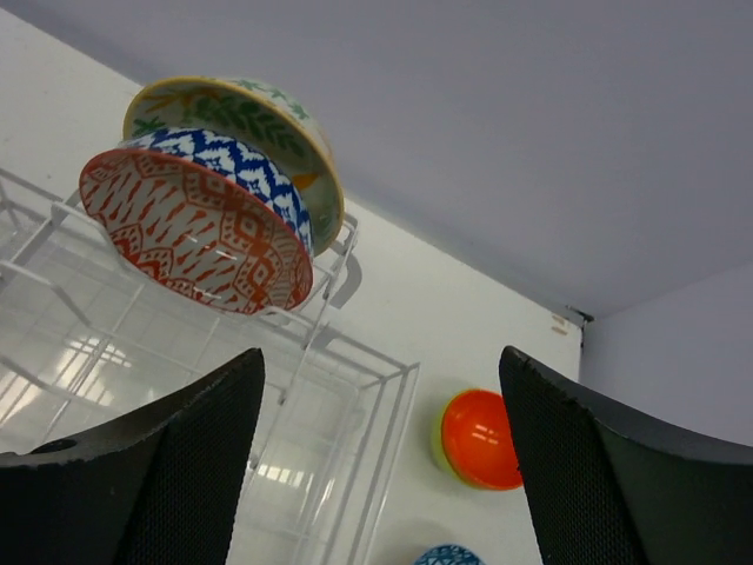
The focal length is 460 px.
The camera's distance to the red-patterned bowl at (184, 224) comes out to 27cm.
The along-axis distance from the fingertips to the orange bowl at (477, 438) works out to 13cm.
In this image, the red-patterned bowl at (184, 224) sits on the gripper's left.
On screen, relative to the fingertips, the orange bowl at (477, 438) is lower.
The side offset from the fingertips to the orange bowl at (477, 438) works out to 11cm to the right.
